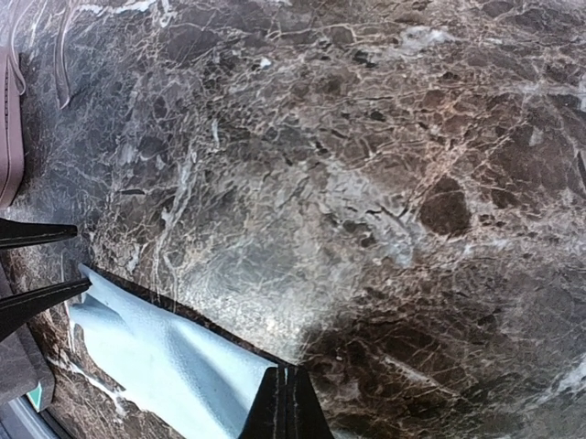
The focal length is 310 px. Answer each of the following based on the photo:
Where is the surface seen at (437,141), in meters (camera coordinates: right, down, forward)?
(0.045, -0.023, 0.084)

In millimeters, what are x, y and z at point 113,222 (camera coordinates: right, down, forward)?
(-85, 1, 140)

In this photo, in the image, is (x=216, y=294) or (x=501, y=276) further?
(x=216, y=294)

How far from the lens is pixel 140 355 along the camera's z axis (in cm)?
13.4

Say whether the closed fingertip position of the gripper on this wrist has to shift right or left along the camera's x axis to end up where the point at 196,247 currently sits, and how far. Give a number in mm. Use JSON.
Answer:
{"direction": "left", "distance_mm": 35}

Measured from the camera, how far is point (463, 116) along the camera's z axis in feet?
0.261

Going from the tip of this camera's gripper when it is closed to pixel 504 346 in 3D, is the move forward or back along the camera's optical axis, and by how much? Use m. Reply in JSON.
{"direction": "back", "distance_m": 0.017}

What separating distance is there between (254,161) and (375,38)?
0.059 metres

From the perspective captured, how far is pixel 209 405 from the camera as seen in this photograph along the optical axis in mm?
114

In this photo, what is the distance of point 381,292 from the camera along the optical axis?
9.2 centimetres

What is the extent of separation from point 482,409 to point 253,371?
3.35 inches

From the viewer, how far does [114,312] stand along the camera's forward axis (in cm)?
13.9

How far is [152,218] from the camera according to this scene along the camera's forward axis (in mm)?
128

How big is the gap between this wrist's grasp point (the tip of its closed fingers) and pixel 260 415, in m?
0.030

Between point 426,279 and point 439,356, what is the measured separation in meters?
0.026

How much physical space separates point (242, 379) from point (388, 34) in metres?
0.135

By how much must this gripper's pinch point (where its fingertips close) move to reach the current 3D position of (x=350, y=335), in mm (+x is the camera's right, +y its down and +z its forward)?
(21, -14, 3)

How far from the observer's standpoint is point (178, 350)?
4.68 inches

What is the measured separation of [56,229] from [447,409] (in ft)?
0.621

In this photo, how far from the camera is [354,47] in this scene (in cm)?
9.1

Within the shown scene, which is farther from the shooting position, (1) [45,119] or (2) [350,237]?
(1) [45,119]

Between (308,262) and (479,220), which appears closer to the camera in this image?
(479,220)

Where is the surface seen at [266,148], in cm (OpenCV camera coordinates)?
(-0.6, -2.4, 10.5)

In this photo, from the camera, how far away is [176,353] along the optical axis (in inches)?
4.69

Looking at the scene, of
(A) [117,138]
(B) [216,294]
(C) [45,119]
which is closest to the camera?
(B) [216,294]

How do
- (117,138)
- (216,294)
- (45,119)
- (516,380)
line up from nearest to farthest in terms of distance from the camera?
(516,380), (216,294), (117,138), (45,119)

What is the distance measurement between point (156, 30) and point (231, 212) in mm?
101
